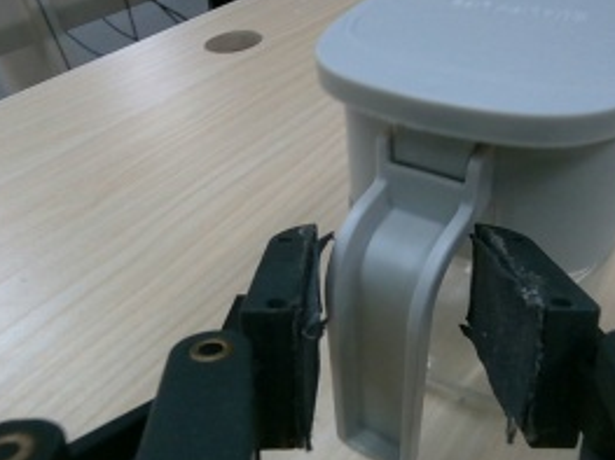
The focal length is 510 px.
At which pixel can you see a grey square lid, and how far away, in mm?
(508,47), 100 mm

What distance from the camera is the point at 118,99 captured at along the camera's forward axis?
369 mm

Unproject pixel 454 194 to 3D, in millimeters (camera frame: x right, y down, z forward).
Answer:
(29, -7, 96)

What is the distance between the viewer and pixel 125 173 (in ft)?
0.959

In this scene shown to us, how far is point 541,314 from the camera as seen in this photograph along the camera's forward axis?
6.9 cm

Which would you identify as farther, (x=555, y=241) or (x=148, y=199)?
(x=148, y=199)

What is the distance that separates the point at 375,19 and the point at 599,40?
49mm

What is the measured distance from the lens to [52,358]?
7.85 inches

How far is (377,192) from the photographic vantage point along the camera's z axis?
0.334ft

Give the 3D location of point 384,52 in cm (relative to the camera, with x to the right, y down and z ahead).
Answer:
(1.6, -3.7, 10.4)

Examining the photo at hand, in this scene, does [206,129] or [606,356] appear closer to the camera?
[606,356]

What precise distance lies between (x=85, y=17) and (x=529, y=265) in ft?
5.385

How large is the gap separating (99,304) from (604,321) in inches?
7.80

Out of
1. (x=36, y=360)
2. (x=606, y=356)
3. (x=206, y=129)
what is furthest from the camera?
(x=206, y=129)

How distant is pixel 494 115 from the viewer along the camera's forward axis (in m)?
0.083

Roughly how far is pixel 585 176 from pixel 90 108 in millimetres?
345

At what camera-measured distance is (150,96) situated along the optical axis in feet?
1.200

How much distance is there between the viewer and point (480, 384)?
0.164 metres
